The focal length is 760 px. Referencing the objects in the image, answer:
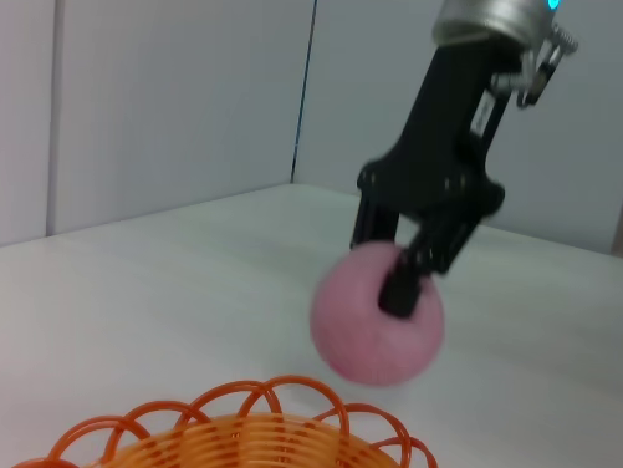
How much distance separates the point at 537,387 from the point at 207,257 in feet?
0.87

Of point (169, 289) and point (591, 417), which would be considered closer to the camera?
point (591, 417)

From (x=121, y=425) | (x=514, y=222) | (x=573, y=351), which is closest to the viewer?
(x=121, y=425)

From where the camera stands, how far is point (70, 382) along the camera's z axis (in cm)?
37.1

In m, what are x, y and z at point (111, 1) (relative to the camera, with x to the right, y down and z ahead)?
(-0.149, -0.174, 0.570)

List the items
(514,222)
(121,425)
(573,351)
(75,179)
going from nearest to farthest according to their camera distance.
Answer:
(121,425) < (573,351) < (75,179) < (514,222)

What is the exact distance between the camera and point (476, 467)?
34.2cm

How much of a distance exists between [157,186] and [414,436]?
1.256 feet

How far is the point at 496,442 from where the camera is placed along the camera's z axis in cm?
36.6

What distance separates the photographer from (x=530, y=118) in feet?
2.48

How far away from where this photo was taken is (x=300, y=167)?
2.843ft

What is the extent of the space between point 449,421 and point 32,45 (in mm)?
368

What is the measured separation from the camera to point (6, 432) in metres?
0.33

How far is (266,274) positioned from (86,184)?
16.3 centimetres

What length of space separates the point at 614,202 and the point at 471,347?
35.0 cm

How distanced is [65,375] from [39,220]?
0.717 feet

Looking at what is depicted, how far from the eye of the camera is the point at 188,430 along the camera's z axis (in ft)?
0.91

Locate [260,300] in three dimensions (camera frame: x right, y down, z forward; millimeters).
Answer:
(-34, 44, 506)

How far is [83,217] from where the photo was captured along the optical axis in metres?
0.60

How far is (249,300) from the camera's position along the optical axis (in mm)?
503

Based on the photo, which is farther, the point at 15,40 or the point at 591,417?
the point at 15,40

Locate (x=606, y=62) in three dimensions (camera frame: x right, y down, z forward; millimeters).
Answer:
(280, -163, 720)

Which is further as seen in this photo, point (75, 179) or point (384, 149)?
point (384, 149)
